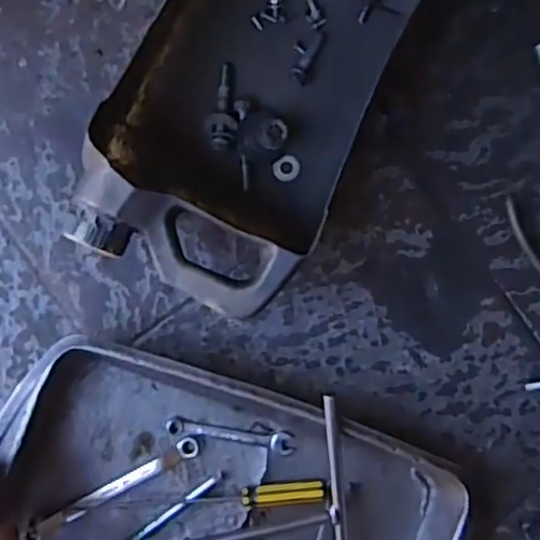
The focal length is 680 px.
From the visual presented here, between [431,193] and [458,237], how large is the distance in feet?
0.145

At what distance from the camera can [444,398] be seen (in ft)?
1.871

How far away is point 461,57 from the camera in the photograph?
1.858 feet

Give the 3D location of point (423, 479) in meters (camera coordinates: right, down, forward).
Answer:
(0.125, 0.169, 0.563)

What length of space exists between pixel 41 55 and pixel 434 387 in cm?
42.3

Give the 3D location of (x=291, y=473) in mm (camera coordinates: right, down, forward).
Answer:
(18, 161, 559)

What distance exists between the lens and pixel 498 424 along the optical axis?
0.571 meters

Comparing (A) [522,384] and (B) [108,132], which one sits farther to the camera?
(A) [522,384]

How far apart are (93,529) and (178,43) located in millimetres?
387

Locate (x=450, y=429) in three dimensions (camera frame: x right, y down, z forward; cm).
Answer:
(15.0, 13.2, 57.1)

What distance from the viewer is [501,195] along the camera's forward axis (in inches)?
22.17

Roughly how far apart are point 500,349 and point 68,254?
0.365 metres

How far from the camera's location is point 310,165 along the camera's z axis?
1.825 feet

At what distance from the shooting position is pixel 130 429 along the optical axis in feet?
1.822

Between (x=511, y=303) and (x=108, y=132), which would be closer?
(x=108, y=132)

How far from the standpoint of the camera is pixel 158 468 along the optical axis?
55.4cm

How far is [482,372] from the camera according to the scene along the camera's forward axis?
570 mm

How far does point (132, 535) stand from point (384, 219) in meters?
0.318

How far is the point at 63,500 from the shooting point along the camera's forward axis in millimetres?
556

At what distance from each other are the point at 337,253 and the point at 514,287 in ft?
0.509
